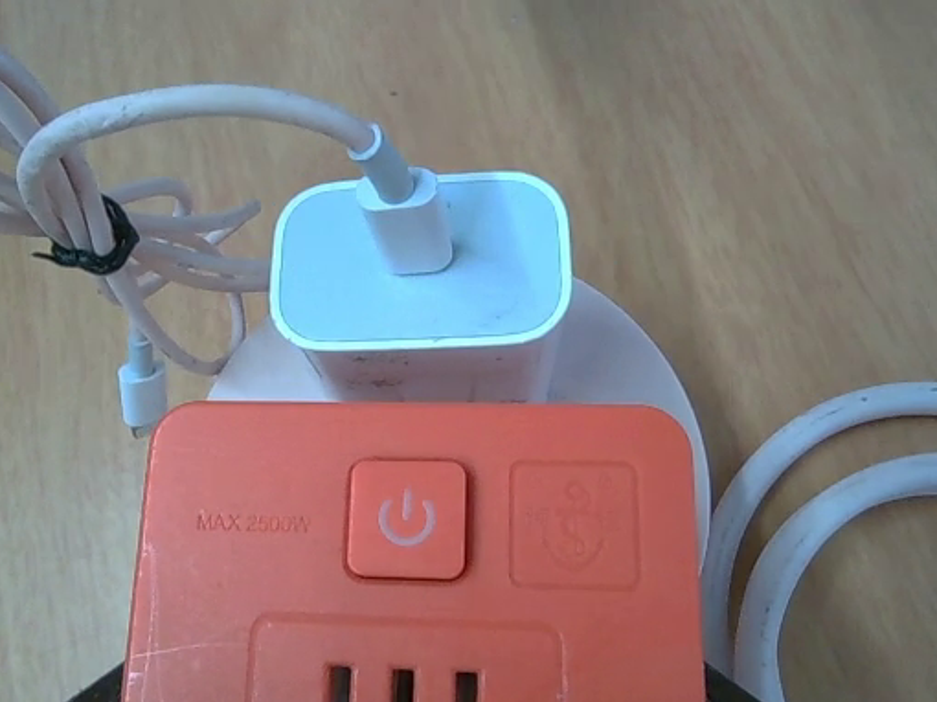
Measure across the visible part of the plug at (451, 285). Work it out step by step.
Real size ≈ 4.2 cm
Edges: (270, 283), (570, 287)
Size in pixels = √((570 - 270)² + (287 - 283)²) = 300 px
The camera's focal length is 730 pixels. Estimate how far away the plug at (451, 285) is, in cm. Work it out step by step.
Distance from the camera = focal length × real size / size in pixels = 730 × 4.2 / 300 = 10.2 cm
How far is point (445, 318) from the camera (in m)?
0.099
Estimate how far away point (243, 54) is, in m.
0.210
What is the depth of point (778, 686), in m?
0.142
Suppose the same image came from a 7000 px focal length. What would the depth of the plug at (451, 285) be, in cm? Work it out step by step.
Distance from the camera = focal length × real size / size in pixels = 7000 × 4.2 / 300 = 98.0 cm
